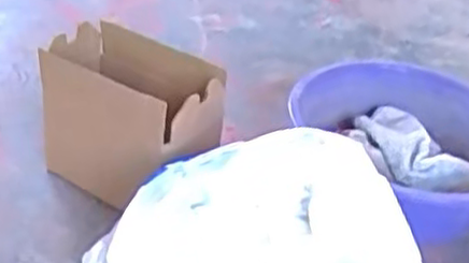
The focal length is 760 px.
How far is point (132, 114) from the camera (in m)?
0.852
